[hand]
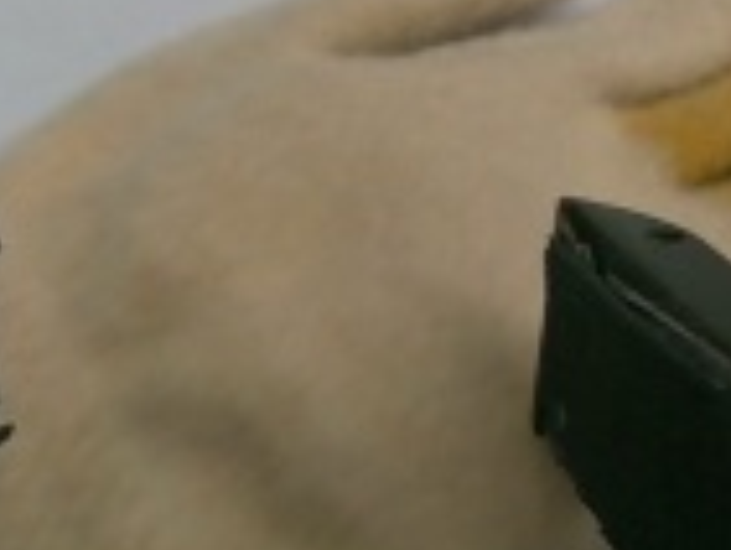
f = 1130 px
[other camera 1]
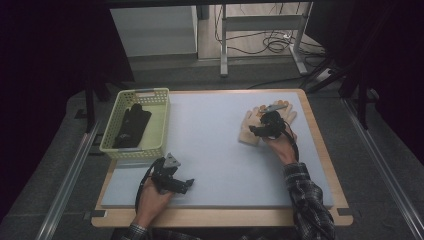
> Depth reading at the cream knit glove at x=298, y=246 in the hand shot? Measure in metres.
about 0.112 metres
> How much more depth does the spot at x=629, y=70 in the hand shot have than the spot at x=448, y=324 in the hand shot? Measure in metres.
about 0.063 metres
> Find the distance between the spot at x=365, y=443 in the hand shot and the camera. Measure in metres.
about 0.101 metres
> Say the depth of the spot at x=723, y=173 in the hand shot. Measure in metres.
about 0.166 metres
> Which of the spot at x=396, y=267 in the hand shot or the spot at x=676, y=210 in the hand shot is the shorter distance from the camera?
the spot at x=396, y=267 in the hand shot
